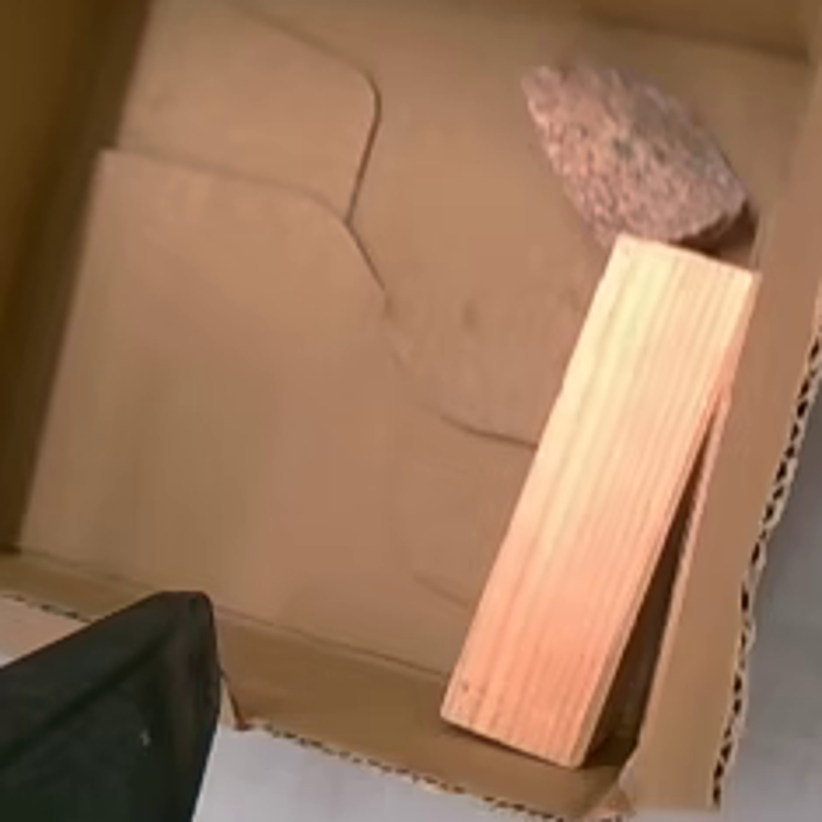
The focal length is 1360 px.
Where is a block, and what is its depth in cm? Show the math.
Location: (655, 358)
Edges: (510, 743), (694, 255)
Size in the image = sqrt((694 - 510)^2 + (743 - 255)^2) = 522 px
Actual size ≈ 12.2 cm
Depth = focal length * actual size / size in the image = 1360 * 12.2 / 522 = 31.8 cm
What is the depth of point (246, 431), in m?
0.401
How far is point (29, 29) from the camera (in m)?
0.393
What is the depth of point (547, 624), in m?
0.320
